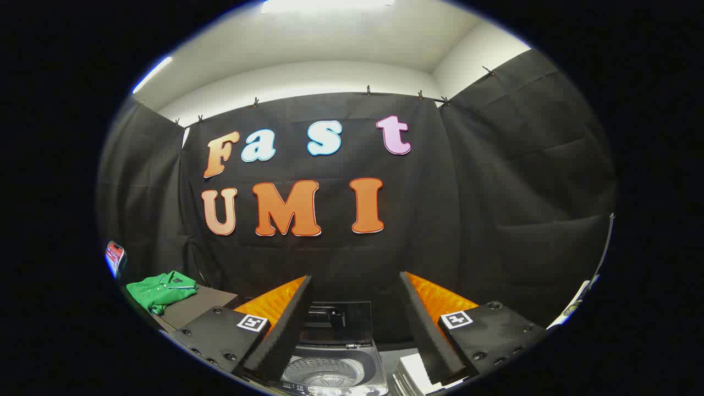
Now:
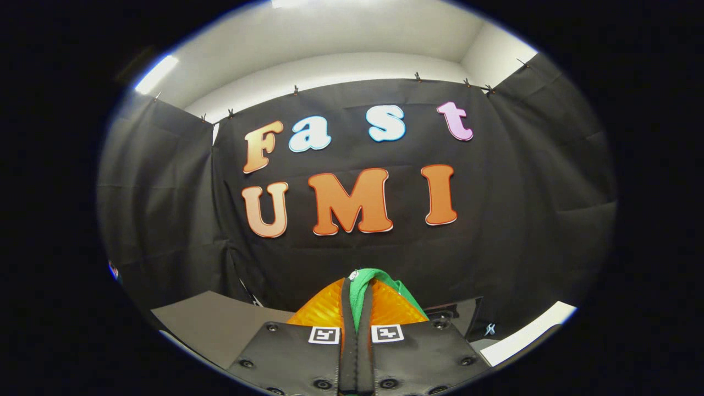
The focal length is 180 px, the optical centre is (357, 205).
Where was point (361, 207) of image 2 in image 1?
[293, 213]
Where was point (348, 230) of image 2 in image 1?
[284, 232]
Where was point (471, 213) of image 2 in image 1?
[400, 224]
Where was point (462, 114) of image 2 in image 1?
[403, 128]
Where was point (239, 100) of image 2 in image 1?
[210, 105]
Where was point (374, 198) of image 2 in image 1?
[305, 206]
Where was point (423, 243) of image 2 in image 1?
[347, 248]
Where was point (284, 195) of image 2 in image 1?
[234, 199]
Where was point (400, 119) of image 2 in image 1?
[338, 134]
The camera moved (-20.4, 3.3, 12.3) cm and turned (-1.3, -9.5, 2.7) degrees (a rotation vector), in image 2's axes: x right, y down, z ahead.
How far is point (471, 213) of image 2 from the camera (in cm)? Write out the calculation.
In image 1: (400, 224)
Lens distortion: too large to triangulate
Depth by eye ≈ 80.2 cm
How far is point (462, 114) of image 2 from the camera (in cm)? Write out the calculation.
In image 1: (403, 128)
Lens distortion: too large to triangulate
Depth by eye ≈ 82.5 cm
